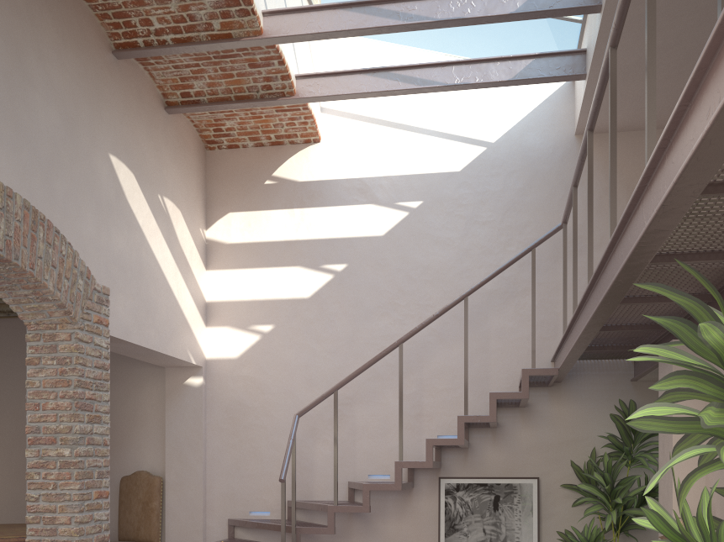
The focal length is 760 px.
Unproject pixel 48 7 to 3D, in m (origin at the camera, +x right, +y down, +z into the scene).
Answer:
(-1.99, -1.61, 5.44)

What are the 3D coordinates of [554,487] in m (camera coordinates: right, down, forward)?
(1.74, 1.91, 6.62)

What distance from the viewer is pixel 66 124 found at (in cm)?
546

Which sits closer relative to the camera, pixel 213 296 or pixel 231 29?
pixel 231 29

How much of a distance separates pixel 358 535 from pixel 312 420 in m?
1.18

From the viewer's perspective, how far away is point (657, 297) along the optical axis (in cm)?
433

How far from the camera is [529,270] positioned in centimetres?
716

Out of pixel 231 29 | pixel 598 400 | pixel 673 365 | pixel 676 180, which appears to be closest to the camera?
pixel 676 180

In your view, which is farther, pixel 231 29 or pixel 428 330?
pixel 428 330

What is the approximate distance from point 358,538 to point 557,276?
9.91 ft

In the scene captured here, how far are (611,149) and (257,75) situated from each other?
3.81 metres

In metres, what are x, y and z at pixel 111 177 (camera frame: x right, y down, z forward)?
(-1.85, -0.66, 6.00)

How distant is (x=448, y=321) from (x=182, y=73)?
3037 mm

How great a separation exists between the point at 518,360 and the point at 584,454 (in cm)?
104

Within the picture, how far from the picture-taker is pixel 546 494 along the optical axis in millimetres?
6617

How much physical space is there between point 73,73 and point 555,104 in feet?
13.6

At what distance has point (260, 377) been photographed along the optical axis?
736cm

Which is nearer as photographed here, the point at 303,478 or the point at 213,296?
the point at 303,478

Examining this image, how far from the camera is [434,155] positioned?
7577 mm

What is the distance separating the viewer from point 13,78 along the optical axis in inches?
194

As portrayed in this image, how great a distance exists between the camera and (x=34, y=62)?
5.19 m

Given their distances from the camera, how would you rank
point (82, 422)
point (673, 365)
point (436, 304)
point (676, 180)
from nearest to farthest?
point (676, 180), point (673, 365), point (82, 422), point (436, 304)

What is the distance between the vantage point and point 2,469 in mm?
7605
